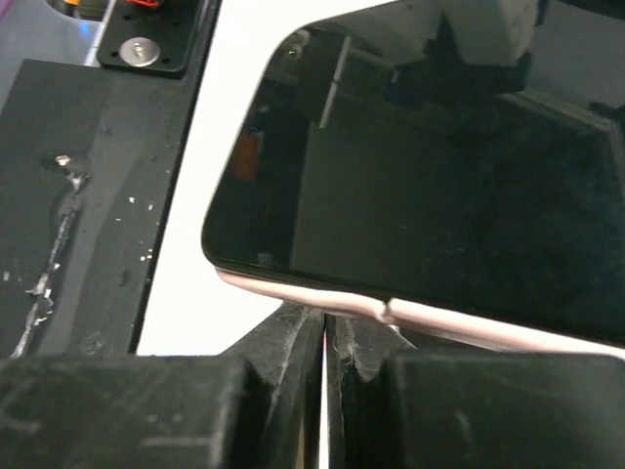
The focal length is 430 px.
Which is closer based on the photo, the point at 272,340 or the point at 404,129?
the point at 272,340

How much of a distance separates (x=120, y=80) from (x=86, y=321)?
19.0 centimetres

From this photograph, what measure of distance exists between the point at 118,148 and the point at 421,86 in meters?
0.251

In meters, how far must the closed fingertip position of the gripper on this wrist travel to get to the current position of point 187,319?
0.157

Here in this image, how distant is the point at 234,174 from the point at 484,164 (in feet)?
0.254

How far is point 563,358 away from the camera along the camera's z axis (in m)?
0.033

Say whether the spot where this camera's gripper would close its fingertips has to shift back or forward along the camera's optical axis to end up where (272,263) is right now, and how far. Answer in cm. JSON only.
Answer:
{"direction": "back", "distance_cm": 3.1}

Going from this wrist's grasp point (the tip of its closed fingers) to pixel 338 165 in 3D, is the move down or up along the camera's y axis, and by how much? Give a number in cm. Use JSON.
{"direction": "up", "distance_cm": 3.9}

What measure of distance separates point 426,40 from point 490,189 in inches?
2.62

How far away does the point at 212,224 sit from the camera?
0.125 m

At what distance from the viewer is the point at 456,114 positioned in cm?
13.7

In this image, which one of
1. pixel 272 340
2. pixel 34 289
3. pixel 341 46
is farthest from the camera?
pixel 34 289

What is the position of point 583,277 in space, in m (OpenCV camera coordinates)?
(0.073, 0.011, 0.109)

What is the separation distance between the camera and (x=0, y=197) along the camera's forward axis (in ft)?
0.975

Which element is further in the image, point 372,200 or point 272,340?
point 372,200

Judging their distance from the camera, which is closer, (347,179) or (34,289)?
(347,179)

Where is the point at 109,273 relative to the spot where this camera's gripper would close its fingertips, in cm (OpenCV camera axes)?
(-13.7, 0.7, 13.4)

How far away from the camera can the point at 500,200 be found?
12.1 cm

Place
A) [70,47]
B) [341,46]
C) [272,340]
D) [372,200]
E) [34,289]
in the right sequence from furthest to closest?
1. [70,47]
2. [34,289]
3. [341,46]
4. [372,200]
5. [272,340]

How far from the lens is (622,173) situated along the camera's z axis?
0.408 ft

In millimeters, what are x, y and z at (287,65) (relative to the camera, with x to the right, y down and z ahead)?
(-9, -62, 156)

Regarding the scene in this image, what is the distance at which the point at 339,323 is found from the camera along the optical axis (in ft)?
0.332

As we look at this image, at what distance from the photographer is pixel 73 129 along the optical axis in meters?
0.320

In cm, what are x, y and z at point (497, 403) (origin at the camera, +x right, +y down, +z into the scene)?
(1.4, 1.2, 3.0)

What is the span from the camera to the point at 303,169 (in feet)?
0.437

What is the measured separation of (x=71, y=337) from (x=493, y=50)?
0.907 feet
